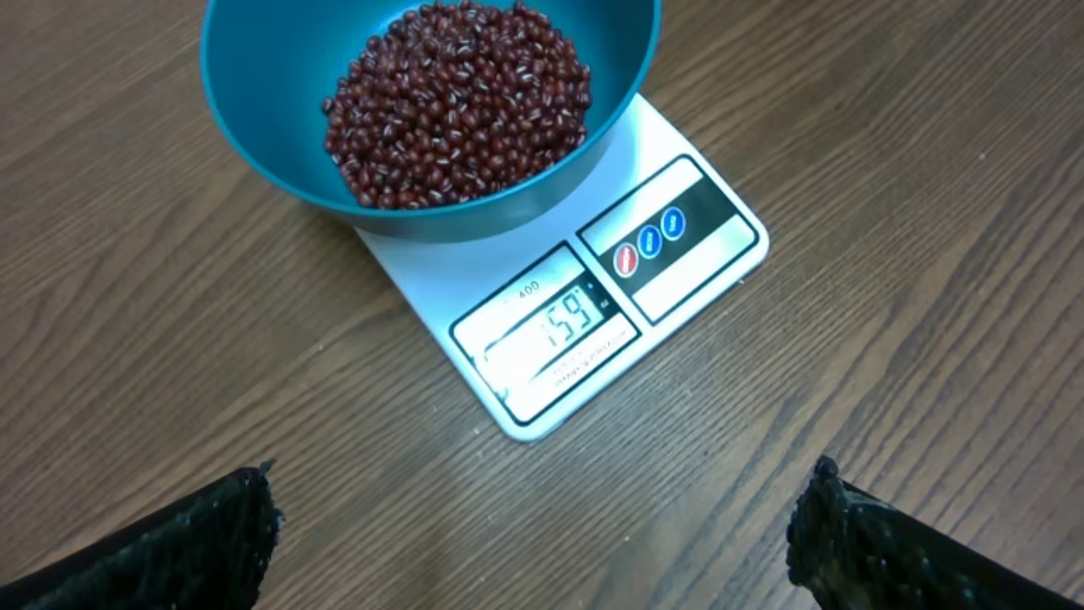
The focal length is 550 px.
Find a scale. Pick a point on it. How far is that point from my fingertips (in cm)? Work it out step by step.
Where the fingertips would meet: at (538, 501), depth ≈ 9.5 cm
Scale: at (547, 302), depth ≈ 24.8 cm
Ahead = object depth - fingertip depth = 24.8 - 9.5 = 15.3 cm
Right of the fingertips ≈ 0.3 cm
Down from the fingertips ≈ -3.6 cm
Straight-line distance = √(ahead² + right² + down²) = √(15.3² + 0.3² + (-3.6)²) = 15.7 cm
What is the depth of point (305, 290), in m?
0.276
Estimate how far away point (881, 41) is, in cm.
30.1
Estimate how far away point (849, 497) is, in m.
0.084
